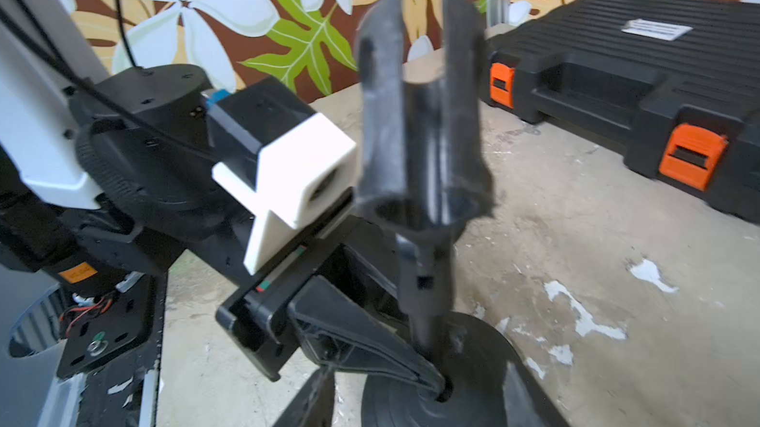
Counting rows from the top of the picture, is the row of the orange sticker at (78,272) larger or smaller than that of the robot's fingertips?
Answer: smaller
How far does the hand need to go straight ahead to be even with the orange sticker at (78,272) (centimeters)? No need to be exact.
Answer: 18
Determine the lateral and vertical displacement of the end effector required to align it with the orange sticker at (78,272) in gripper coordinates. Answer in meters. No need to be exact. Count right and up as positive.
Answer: [-0.32, -0.11]
